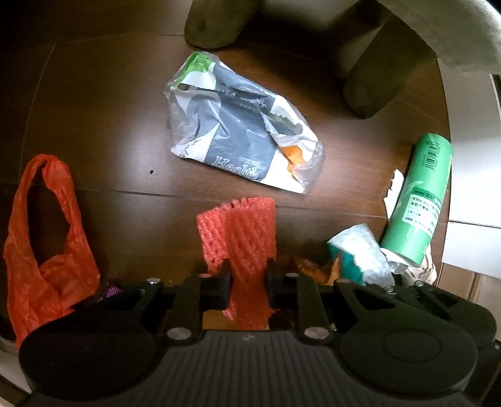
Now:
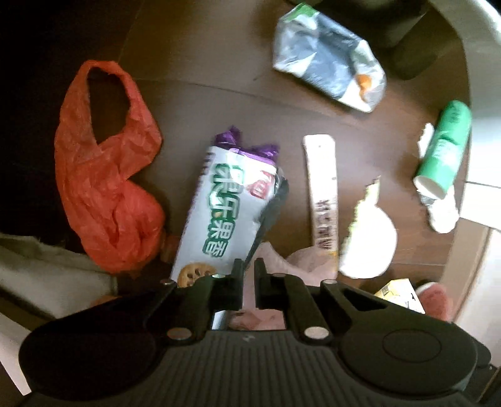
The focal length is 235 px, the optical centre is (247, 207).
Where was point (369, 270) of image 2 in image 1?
hidden
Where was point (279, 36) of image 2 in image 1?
[170, 110]
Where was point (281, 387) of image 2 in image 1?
on the gripper
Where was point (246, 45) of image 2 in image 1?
[137, 126]
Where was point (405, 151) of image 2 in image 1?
[365, 216]
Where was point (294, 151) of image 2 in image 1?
hidden
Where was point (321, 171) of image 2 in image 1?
hidden
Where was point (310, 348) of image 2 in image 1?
on the gripper
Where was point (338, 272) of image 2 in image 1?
hidden
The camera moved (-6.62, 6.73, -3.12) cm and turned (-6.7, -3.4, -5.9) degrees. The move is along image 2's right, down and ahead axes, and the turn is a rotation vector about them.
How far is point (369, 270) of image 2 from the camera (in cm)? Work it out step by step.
In image 1: hidden, so can't triangulate
Depth by eye ≈ 24.6 cm
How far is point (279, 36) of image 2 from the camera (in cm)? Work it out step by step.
In image 1: (170, 110)
Lens distortion: too large to triangulate
Depth by eye ≈ 17.2 cm
